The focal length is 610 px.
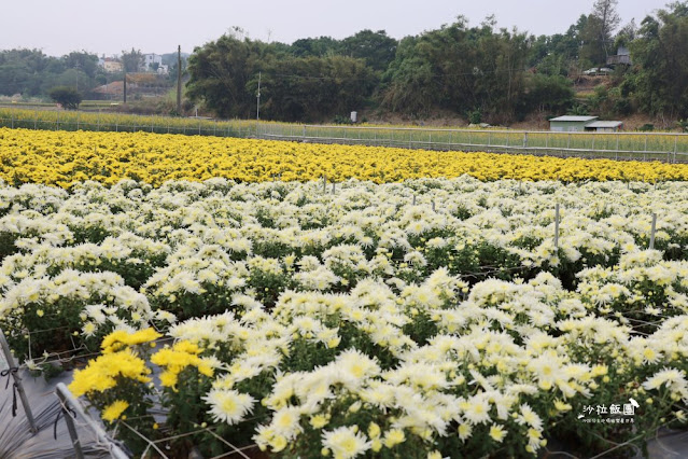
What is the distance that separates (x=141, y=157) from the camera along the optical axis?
14711 mm

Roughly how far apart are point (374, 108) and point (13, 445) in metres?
57.4

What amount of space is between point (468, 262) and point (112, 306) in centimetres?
331

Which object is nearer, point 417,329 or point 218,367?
point 218,367

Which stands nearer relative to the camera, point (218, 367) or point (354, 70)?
point (218, 367)

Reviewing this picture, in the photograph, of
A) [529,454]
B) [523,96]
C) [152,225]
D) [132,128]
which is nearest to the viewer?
[529,454]

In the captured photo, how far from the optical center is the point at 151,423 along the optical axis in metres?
2.85

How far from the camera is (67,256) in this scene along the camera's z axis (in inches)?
193

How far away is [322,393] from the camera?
237cm

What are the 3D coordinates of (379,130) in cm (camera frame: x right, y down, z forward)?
(153, -425, 2636)

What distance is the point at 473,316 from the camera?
3.88 meters

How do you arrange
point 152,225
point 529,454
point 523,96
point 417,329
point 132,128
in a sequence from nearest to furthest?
point 529,454, point 417,329, point 152,225, point 132,128, point 523,96

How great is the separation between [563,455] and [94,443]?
2.38 m

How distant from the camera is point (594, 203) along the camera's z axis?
8.57 meters

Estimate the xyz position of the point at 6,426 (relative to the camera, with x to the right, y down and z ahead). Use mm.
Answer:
(-1923, 1121, 3484)

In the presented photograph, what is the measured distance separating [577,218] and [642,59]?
45523mm

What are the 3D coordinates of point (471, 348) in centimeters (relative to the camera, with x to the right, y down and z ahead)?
(66, 61, 315)

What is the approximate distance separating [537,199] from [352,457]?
7335mm

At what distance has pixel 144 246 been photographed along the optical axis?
5.66 m

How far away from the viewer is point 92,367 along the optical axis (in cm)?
262

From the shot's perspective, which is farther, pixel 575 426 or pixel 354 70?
pixel 354 70

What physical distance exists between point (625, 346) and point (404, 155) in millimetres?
15175

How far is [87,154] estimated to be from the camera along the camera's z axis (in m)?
14.0
